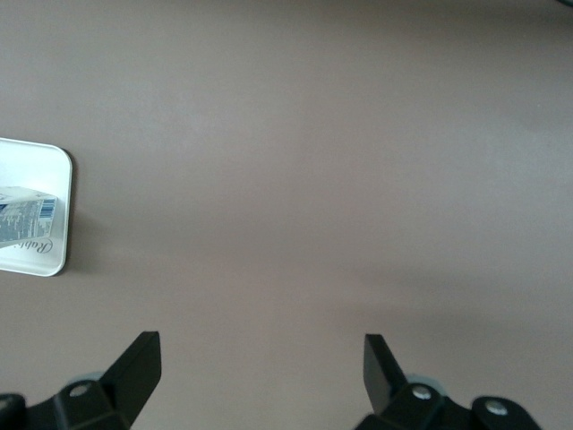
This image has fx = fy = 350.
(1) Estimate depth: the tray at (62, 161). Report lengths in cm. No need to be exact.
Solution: The tray at (62, 161) is at a depth of 56 centimetres.
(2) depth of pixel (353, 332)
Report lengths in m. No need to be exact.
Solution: Looking through the camera, pixel (353, 332) is about 0.57 metres away.
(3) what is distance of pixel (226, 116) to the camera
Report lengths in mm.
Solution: The range from the camera to pixel (226, 116) is 549 millimetres.
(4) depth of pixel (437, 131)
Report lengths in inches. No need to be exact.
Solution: Pixel (437, 131) appears at a camera distance of 21 inches.
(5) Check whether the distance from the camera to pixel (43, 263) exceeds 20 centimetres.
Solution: yes
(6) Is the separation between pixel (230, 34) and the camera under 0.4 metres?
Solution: no
